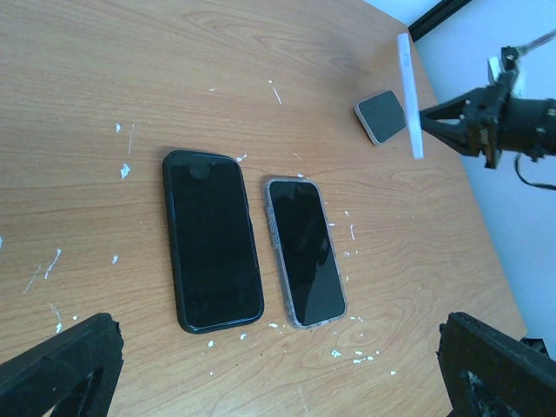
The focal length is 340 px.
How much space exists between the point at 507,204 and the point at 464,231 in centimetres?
15.6

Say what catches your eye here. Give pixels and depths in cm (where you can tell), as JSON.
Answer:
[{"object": "black-cased phone", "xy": [213, 239], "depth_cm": 28.6}, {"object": "clear-cased phone", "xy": [304, 252]}]

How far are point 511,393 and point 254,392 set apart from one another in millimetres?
247

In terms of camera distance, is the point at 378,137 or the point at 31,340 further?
the point at 378,137

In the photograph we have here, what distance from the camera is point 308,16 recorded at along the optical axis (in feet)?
1.718

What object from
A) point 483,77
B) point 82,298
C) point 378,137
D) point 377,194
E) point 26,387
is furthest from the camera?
point 483,77

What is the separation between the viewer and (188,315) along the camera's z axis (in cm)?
25.3

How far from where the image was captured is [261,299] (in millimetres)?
297

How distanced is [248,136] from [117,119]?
0.132 m

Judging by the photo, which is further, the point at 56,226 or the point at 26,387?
the point at 56,226

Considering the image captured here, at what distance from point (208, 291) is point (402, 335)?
269mm

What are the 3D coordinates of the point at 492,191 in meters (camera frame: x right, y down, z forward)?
(0.453, -0.038, 0.703)

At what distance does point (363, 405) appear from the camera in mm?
341

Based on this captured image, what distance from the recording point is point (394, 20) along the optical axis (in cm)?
74.9

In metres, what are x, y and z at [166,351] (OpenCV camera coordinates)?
(-0.079, 0.103, 0.245)

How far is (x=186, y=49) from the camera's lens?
13.72 inches

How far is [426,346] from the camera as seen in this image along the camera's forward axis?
436 mm

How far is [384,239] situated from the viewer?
1.488 feet
